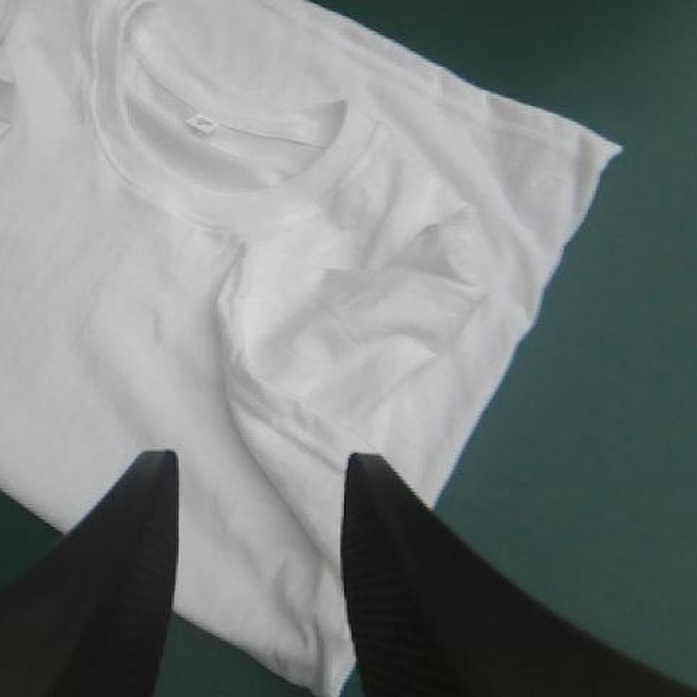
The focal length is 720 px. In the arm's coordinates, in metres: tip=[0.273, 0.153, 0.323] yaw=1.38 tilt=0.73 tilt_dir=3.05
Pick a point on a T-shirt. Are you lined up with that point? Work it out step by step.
T-shirt: pixel (79, 292)
Going straight down, the gripper lands at: (293, 561)
Gap right in the image: about -0.117 m
Gap up in the image: about 0.137 m
Image right, in the arm's axes = (cos(yaw), sin(yaw)) = (cos(1.38), sin(1.38)) = (0.190, 0.982)
Image up, in the arm's axes = (-sin(yaw), cos(yaw)) = (-0.982, 0.190)
Move = gap right * image right + gap up * image up = -0.117 * (0.190, 0.982) + 0.137 * (-0.982, 0.190) = (-0.157, -0.089) m
New position = tip + move = (0.273, 0.153) + (-0.157, -0.089) = (0.116, 0.064) m
Length of the move = sqrt((-0.157)^2 + (-0.089)^2) = 0.180 m
Lined up (within 0.02 m)? 0.180 >= 0.02, so no
